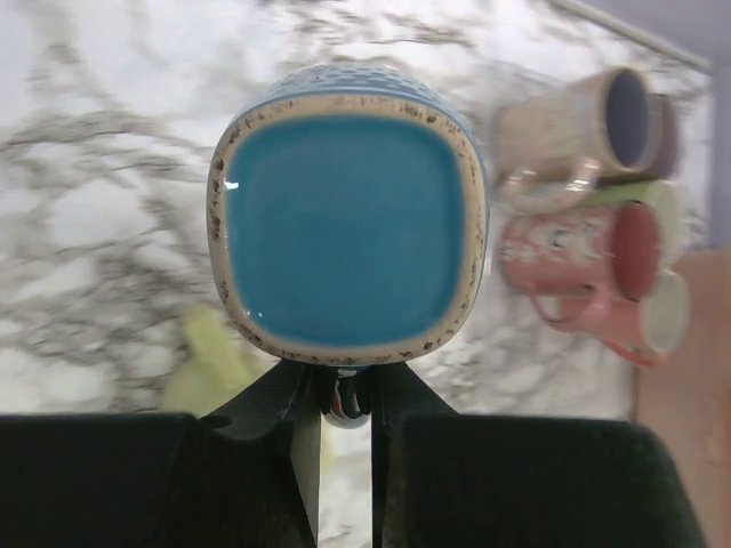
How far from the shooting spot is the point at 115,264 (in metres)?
0.279

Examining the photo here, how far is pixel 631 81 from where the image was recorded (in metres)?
0.375

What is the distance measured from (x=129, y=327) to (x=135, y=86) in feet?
0.501

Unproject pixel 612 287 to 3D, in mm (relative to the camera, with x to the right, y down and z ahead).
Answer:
(199, 6, 364)

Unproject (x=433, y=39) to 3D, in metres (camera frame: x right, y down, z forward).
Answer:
(0.058, -0.218, 0.404)

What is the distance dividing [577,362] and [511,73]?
0.343 meters

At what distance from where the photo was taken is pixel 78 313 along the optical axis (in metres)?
0.269

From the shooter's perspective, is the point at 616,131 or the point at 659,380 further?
the point at 659,380

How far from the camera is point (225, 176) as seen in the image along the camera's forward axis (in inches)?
3.26

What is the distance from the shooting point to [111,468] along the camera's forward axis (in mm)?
32

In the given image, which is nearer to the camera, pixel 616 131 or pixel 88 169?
pixel 88 169

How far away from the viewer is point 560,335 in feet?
1.719

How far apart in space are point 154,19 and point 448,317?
0.991ft

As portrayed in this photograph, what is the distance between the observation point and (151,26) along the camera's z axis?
0.927 feet

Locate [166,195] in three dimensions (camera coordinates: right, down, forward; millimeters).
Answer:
(-133, -55, 292)

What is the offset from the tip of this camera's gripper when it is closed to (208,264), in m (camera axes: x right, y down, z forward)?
(-0.104, -0.029, 0.159)

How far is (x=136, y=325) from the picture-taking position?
287 mm

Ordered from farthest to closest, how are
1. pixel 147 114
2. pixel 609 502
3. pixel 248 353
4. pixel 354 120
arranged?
pixel 147 114 > pixel 248 353 > pixel 354 120 > pixel 609 502

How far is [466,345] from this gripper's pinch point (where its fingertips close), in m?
0.315

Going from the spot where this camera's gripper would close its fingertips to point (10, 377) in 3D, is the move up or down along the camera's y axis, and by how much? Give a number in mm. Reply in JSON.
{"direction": "down", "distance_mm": 37}

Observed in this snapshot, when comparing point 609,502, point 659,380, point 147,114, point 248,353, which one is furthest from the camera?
point 659,380

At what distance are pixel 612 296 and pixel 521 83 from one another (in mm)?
245

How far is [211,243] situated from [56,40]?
262 mm

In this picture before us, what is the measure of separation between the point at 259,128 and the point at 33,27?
267 millimetres

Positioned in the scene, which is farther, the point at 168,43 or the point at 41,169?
the point at 168,43

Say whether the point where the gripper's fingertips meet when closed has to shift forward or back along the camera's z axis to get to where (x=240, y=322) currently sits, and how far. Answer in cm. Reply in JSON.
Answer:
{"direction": "back", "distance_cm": 5.9}

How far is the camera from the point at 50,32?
255mm
